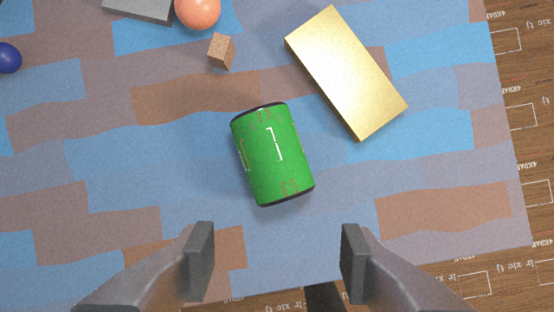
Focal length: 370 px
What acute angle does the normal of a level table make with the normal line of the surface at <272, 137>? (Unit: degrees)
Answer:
approximately 11°
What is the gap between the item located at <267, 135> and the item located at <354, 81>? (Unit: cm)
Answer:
approximately 4.6 centimetres
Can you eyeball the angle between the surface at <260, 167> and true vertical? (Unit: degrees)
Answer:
approximately 64°
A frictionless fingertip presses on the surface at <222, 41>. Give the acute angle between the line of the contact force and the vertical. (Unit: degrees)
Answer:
approximately 0°
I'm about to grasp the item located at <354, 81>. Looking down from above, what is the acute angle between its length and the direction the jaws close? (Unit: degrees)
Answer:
approximately 53°
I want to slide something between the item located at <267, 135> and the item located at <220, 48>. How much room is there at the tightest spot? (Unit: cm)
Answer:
approximately 6.8 centimetres
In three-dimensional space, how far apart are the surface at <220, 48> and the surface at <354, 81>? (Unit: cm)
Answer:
approximately 16.6 centimetres
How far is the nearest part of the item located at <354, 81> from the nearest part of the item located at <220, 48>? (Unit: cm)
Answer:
approximately 6.3 centimetres
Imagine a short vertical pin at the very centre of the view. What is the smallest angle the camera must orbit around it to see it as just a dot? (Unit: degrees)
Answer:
approximately 2°
